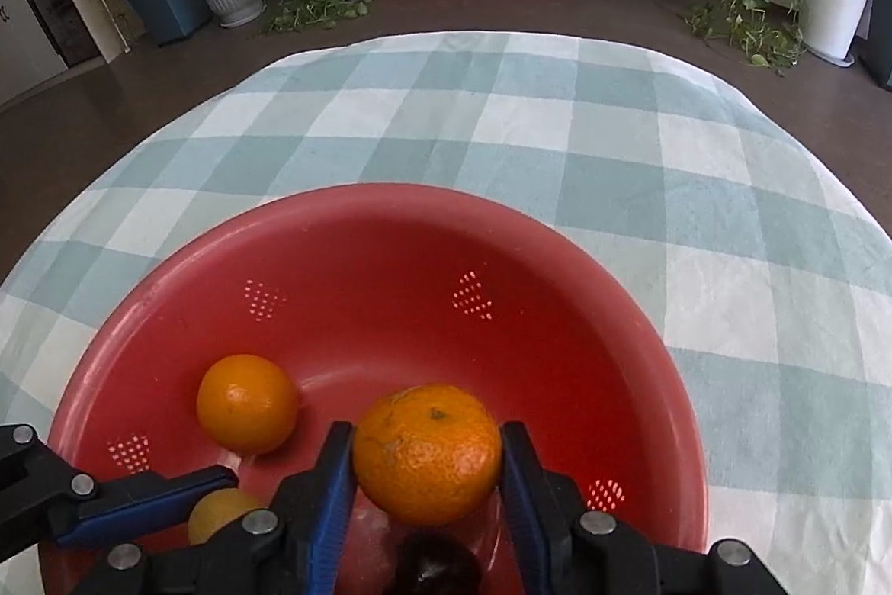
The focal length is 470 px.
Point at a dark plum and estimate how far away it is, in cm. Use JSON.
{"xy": [434, 581], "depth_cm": 11.3}
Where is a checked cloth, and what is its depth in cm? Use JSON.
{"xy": [768, 261], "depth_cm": 17.1}
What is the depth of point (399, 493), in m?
0.098
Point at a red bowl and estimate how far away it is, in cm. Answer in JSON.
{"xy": [394, 230], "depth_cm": 15.2}
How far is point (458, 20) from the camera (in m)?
1.325
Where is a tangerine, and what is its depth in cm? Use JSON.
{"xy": [428, 451], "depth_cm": 9.8}
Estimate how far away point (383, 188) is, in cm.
15.1
